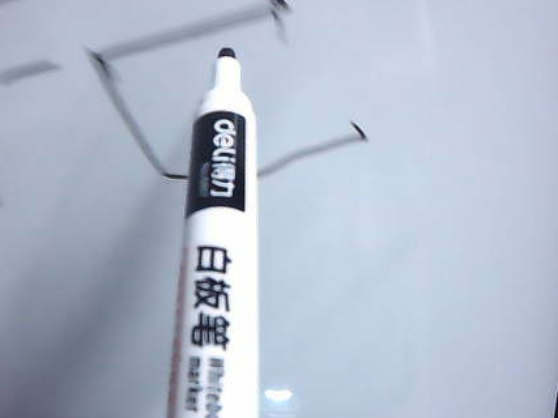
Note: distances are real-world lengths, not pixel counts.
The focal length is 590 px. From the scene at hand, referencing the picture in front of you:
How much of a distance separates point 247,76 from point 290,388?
0.203 m

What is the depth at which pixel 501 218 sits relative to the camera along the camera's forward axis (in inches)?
10.43

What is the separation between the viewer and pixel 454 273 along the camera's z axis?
0.944 feet

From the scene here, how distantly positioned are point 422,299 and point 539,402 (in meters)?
0.105

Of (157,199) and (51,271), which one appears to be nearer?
(157,199)

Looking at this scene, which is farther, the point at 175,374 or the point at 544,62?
the point at 544,62

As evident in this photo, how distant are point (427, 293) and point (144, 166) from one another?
0.152 metres

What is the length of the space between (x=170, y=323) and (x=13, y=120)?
0.452 ft

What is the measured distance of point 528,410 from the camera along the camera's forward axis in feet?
1.118

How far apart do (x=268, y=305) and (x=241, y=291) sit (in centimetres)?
21.7

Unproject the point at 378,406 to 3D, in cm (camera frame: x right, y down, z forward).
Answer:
(6.1, 12.1, 35.7)

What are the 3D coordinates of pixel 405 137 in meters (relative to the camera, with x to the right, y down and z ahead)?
(0.052, -0.029, 0.248)

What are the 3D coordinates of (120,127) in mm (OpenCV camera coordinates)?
(-70, -36, 264)

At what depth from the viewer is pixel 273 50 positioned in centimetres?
23.3

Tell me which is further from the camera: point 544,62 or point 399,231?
point 399,231

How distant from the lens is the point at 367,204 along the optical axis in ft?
0.887

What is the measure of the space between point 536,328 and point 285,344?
13.3 cm

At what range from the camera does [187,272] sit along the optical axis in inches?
4.18

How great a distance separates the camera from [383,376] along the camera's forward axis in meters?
0.340

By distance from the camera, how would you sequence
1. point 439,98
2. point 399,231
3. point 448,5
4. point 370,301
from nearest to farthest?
1. point 448,5
2. point 439,98
3. point 399,231
4. point 370,301

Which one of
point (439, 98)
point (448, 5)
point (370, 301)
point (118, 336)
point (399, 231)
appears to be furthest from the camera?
point (118, 336)

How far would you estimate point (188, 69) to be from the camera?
0.796 ft

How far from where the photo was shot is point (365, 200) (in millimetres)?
269
